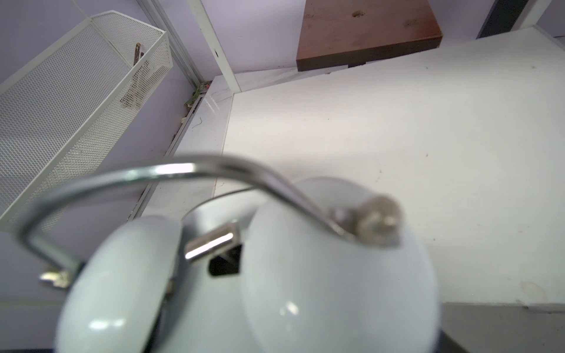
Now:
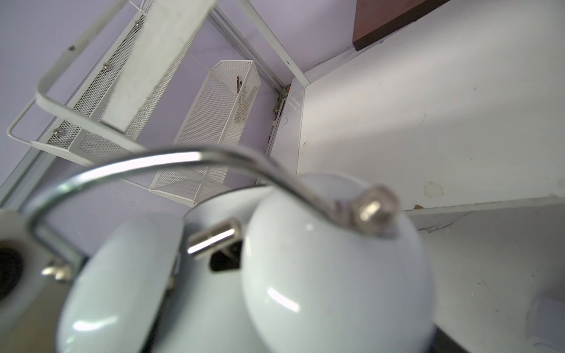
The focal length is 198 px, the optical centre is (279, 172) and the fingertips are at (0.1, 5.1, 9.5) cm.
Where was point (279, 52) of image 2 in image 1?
[207, 36]
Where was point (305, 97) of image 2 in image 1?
[232, 105]
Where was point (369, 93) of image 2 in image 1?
[313, 125]
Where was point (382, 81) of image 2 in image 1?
[328, 116]
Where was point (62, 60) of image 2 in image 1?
out of view
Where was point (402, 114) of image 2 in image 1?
[350, 161]
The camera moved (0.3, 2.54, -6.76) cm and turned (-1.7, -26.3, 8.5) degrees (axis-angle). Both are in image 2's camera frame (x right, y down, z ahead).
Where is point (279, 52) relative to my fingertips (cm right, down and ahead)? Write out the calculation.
Match in image 1: (207, 36)
Lens distortion: small, but non-square pixels can throw off triangulation
Depth by eye ≈ 26.6 cm
Right of the camera ≈ 0.0 cm
Down from the camera ≈ -15.1 cm
Offset = (right, down, depth) − fingertips = (0.0, -15.1, 26.6) − (0.1, 5.1, 9.5) = (-0.1, -20.2, 17.1) cm
Between the fingers? no
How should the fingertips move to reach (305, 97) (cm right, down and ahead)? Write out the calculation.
Match in image 1: (232, 105)
Lens distortion: small
Corrected for the turn = (232, 105) rotated by (1.7, 26.3, -8.5) degrees = (314, 100)
Parallax in x = 314 − 305 = 9 px, too small to triangulate
Depth by eye ≈ 29.5 cm
Right of the camera ≈ 3.9 cm
Down from the camera ≈ -10.5 cm
Offset = (right, down, depth) − fingertips = (3.9, -10.5, 29.5) − (0.1, 5.1, 9.5) = (3.8, -15.6, 20.0) cm
Between the fingers? no
